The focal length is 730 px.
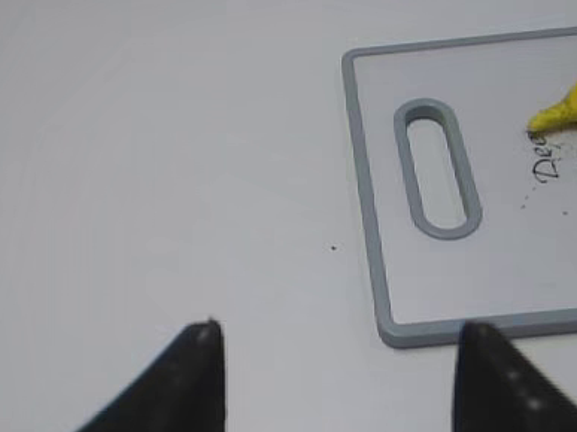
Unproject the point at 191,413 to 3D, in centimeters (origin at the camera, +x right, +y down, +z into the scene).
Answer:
(-1.3, 2.7, 10.4)

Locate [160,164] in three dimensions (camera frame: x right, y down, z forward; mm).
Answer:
(-81, -33, 468)

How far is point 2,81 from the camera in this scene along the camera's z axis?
0.534 meters

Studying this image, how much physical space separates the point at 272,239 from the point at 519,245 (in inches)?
5.45

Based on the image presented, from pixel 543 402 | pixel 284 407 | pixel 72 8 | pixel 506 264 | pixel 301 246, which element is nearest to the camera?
pixel 543 402

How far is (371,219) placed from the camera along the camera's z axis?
419 millimetres

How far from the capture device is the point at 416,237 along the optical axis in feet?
1.333

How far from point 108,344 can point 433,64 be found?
0.275 m

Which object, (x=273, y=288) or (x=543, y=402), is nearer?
(x=543, y=402)

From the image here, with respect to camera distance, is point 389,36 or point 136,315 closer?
point 136,315

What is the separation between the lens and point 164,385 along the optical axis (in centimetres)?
9.7

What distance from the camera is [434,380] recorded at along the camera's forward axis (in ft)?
1.185

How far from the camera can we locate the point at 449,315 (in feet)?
1.230

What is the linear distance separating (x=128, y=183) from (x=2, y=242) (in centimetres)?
7.9

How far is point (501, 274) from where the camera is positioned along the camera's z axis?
38.5 cm

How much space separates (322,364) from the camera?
0.374 m

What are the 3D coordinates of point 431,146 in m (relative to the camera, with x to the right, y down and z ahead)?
(0.089, -0.043, 0.448)

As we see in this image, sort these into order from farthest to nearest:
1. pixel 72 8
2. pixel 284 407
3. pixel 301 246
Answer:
pixel 72 8 → pixel 301 246 → pixel 284 407

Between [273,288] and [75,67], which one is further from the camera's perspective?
[75,67]

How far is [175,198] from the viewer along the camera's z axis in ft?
1.474

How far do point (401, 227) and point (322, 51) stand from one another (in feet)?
0.548

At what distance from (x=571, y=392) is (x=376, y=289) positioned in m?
0.107

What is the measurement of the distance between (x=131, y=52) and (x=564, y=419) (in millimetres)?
496
